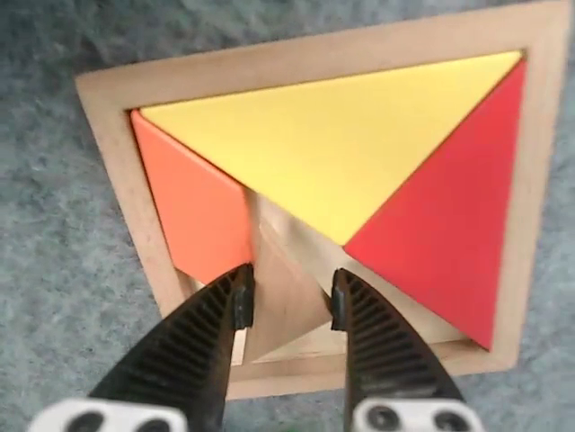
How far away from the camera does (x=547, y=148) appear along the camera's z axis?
12.6 cm

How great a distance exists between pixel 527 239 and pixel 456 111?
0.06 meters

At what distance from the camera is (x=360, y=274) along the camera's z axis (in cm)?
14.7

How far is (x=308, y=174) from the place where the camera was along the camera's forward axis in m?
0.12

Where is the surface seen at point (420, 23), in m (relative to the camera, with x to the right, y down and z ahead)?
(0.037, -0.050, 0.109)

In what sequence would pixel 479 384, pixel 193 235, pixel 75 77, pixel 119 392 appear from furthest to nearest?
pixel 479 384 > pixel 193 235 > pixel 75 77 > pixel 119 392

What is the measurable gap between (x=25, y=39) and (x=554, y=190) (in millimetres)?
167

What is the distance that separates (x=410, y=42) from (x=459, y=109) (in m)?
0.02

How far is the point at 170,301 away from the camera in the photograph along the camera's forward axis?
144 millimetres

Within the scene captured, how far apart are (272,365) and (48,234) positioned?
9.4 cm

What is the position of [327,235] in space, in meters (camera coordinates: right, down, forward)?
(0.015, 0.008, 0.135)

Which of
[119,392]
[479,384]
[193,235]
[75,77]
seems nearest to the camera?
[119,392]

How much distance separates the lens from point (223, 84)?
0.11 m

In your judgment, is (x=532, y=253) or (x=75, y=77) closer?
(x=75, y=77)

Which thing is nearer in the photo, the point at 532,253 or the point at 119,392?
the point at 119,392

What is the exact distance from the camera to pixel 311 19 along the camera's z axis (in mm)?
111

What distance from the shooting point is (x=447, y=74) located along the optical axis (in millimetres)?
114

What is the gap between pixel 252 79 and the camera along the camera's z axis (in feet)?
0.37

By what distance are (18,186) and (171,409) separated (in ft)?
0.30

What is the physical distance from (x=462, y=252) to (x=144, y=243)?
0.11 meters

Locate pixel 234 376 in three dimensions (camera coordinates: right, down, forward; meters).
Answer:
(-0.019, 0.064, 0.159)

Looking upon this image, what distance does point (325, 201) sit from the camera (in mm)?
129

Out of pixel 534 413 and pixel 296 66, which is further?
pixel 534 413
